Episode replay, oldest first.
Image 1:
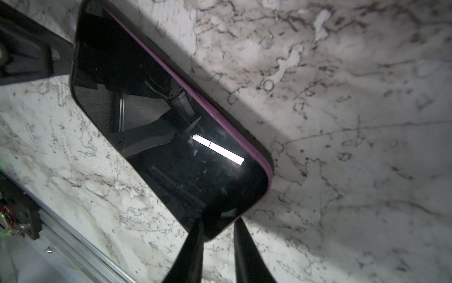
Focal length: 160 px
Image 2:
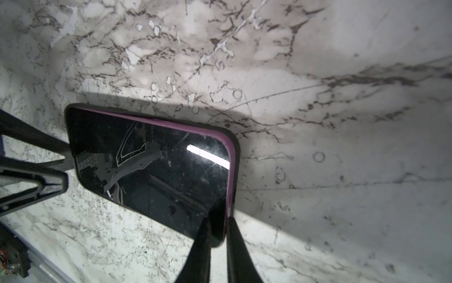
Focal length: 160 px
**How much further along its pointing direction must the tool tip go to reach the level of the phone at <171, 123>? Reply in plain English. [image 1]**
2.6 cm more.

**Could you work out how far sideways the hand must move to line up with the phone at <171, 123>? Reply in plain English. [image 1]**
Should be 2.7 cm to the left.

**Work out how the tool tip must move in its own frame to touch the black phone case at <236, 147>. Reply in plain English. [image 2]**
It needs 1.0 cm to the right, 4.3 cm up and 1.5 cm forward.

